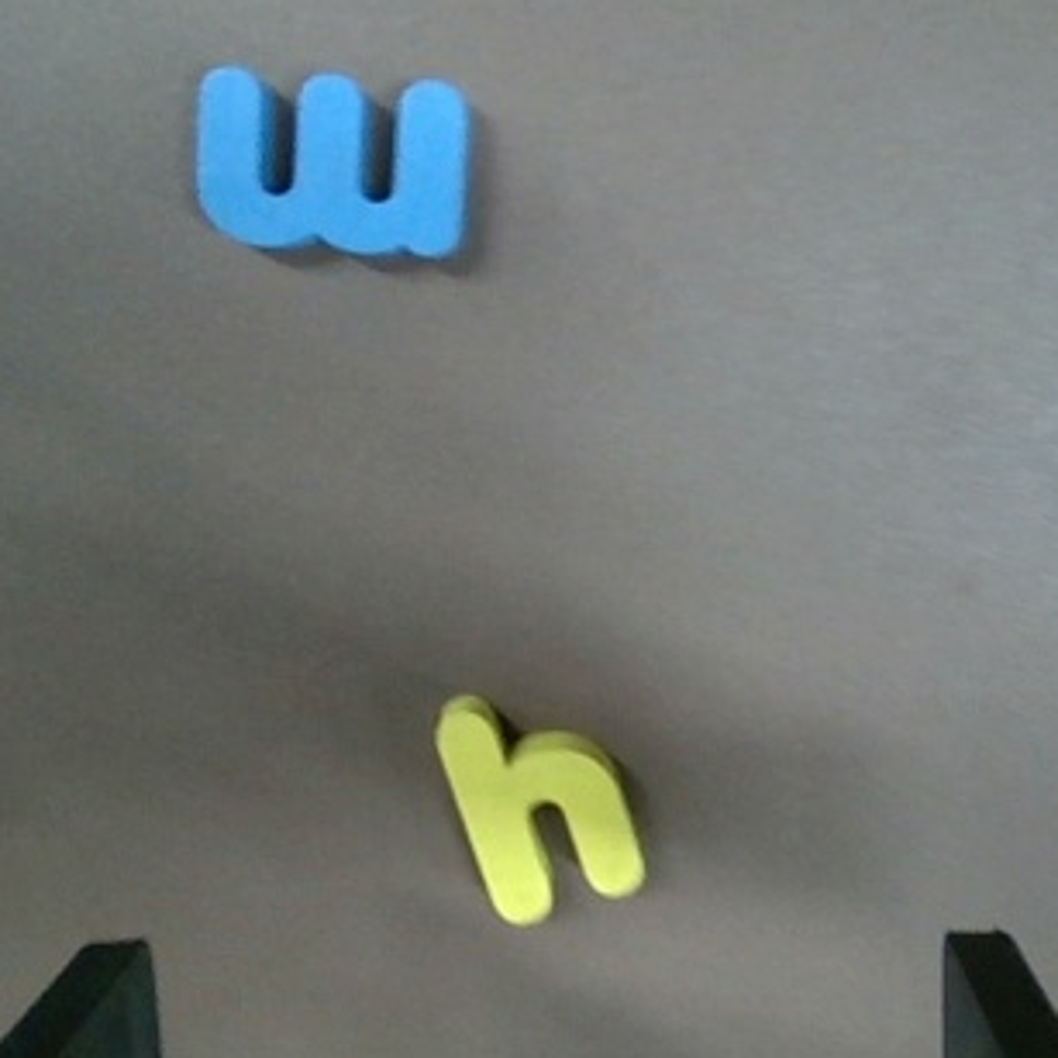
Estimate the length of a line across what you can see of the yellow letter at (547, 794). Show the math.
Physical size ≈ 2.4 cm
Edges: (462, 823), (616, 772)
Size in pixels = √((616 − 462)² + (823 − 772)²) = 162 px
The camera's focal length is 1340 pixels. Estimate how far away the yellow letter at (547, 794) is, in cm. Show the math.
Distance = focal length × physical size / size in pixels = 1340 × 2.4 / 162 = 19.9 cm
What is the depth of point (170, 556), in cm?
19.9
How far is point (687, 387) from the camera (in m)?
0.198
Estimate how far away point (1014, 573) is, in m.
0.202
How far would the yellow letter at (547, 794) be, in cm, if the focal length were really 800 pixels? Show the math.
Distance = focal length × physical size / size in pixels = 800 × 2.4 / 162 = 11.9 cm
